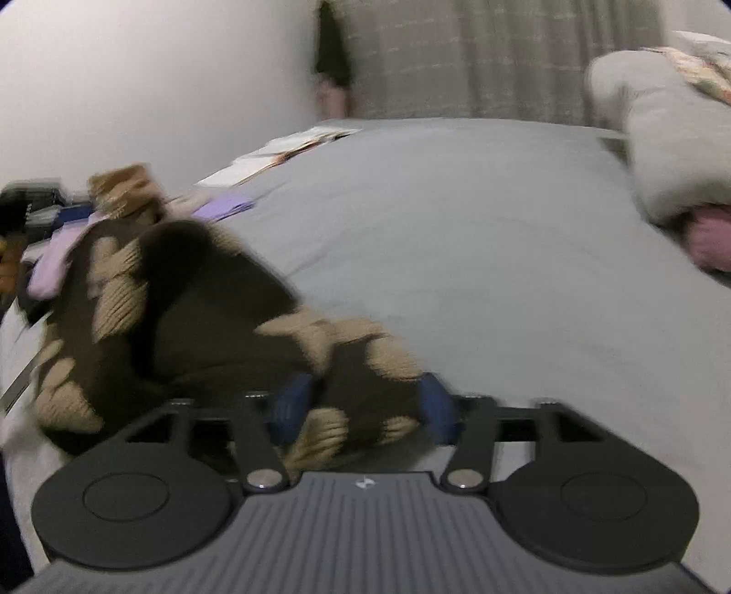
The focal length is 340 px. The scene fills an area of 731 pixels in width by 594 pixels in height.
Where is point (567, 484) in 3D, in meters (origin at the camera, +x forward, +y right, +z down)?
(0.050, 0.038, 0.035)

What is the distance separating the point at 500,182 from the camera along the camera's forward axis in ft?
1.59

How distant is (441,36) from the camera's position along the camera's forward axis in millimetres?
1765

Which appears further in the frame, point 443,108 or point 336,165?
point 443,108

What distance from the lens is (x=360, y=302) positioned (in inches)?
11.69

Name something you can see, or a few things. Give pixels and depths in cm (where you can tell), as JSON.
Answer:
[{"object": "grey bed", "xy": [457, 238], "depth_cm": 36.2}, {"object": "brown sweater", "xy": [192, 329]}]

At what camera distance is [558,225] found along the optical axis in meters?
0.35

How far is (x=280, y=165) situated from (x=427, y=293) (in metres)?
0.74

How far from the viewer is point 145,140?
138.0 centimetres

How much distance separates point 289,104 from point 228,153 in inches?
25.34

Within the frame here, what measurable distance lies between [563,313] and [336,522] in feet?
0.83

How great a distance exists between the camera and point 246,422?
3.09 inches

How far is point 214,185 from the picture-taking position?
805 millimetres

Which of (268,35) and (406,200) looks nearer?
(406,200)

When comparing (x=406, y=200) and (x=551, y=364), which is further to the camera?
(x=406, y=200)

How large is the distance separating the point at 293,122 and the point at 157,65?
1.12 meters

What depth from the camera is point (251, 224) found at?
51.1 cm

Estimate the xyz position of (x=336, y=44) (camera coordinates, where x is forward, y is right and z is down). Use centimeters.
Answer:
(197.8, -24.5, -191.0)
